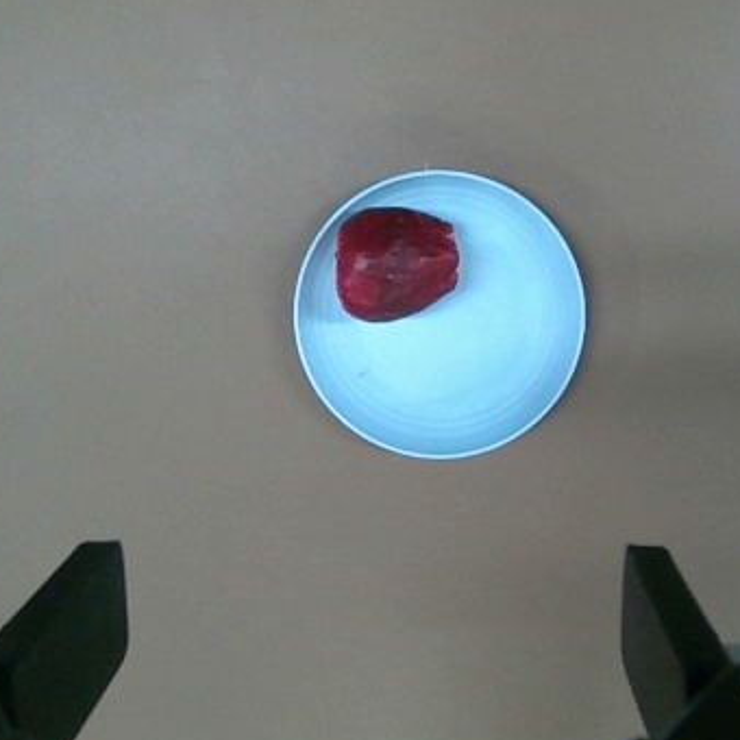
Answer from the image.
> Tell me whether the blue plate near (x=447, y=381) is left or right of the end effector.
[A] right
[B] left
[A]
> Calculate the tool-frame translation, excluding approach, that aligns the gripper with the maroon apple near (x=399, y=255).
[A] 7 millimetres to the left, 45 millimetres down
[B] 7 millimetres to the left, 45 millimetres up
[B]
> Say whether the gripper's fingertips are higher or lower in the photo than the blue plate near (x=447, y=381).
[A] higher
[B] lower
[B]
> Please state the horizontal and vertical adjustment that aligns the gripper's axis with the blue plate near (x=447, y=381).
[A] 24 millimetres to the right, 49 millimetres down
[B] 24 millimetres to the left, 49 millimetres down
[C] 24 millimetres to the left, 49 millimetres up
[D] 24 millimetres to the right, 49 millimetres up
[A]
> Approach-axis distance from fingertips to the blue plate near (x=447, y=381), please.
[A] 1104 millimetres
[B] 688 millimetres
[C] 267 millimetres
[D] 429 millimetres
[D]
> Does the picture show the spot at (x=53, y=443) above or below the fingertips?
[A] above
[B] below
[A]
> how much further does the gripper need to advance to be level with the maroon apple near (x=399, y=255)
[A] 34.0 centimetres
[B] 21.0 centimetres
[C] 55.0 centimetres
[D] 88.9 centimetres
[A]
